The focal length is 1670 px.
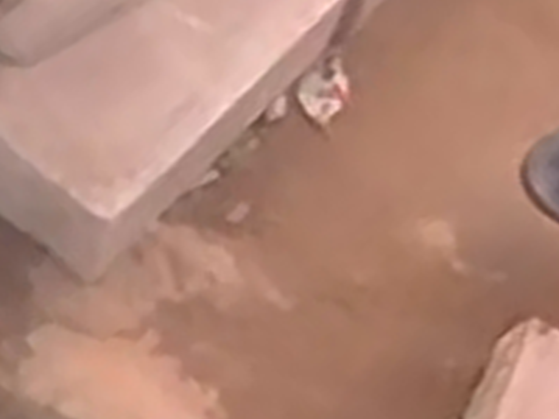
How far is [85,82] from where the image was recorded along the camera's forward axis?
49.34 inches

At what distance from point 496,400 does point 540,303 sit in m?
0.149

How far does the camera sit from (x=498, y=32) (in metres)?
1.474

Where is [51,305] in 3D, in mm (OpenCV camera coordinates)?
(-174, 75, 1284)

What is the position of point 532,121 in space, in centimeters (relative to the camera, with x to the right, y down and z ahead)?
(20.9, -7.5, 144.6)

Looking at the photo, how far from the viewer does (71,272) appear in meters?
1.293

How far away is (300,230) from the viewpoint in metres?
1.371

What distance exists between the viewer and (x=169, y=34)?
129.1 cm

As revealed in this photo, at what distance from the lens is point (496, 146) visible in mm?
1434

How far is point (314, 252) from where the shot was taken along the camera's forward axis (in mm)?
1364

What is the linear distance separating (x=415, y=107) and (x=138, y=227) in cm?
26.9

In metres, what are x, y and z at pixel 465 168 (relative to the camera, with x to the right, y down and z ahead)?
(0.152, -0.034, 1.421)

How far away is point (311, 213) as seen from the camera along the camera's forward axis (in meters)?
1.380

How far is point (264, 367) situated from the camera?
130.0 cm

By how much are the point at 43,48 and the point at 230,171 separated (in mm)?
205

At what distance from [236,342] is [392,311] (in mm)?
130

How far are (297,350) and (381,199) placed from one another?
0.524 feet

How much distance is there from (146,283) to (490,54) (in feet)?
1.225
